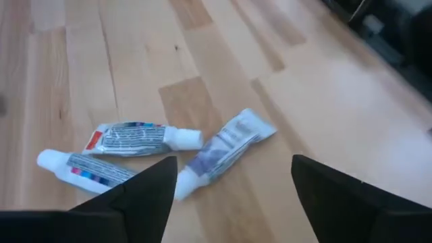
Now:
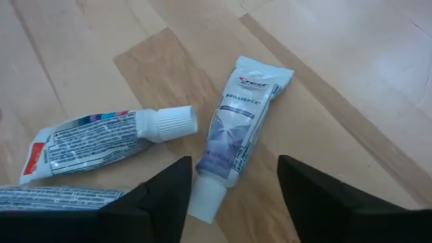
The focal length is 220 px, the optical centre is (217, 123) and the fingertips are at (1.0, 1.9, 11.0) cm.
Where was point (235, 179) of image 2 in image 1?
[206, 181]
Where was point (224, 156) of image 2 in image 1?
[204, 163]
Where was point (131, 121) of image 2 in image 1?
[162, 131]
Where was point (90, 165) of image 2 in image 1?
[127, 153]
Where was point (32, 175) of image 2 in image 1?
[90, 150]
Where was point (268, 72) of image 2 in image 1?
[257, 124]
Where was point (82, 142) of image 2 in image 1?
[126, 138]
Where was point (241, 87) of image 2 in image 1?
[235, 127]
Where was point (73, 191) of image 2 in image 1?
[114, 166]
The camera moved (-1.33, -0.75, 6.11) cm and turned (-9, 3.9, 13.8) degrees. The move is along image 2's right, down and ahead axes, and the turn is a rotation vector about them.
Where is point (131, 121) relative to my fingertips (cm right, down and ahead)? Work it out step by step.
Match in image 1: (162, 131)
Lens distortion: small, but the point shifts too little to triangulate reliably
Estimated depth ≈ 11.4 cm
Right of the camera = (x - centre x) × depth / focal length = (131 - 217) × 11.4 / 220 = -4.5 cm
Down from the camera = (y - centre y) × depth / focal length = (121 - 123) × 11.4 / 220 = -0.1 cm
From the fingertips = (right, down, depth) - fingertips = (-4.5, -0.1, 11.4) - (1.0, 1.9, 11.0) = (-5.5, -2.0, 0.4) cm
Would closing now pinch that exact spot? no
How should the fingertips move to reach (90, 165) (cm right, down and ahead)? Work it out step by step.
Match in image 1: (127, 153)
Lens distortion: small
With the camera's turn undone = (127, 153) rotated by (9, -3.9, -13.8) degrees = (117, 142)
Parallax in x = 117 - 90 = 27 px
Pixels from centre = 117 - 217 = -100 px
Depth = (focal length × move right - pixels from centre × move ahead) / parallax = (220 × (-1.33) - (-100) × 6.11) / 27 = (-292.6 - (-611)) / 27 = 318.4 / 27 = 11.8 cm
Right of the camera = (x - centre x) × depth / focal length = (90 - 217) × 11.8 / 220 = -6.8 cm
Down from the camera = (y - centre y) × depth / focal length = (165 - 123) × 11.8 / 220 = 2.3 cm
From the fingertips = (right, down, depth) - fingertips = (-6.8, 2.3, 11.8) - (1.0, 1.9, 11.0) = (-7.8, 0.4, 0.8) cm
Would closing now pinch that exact spot? no
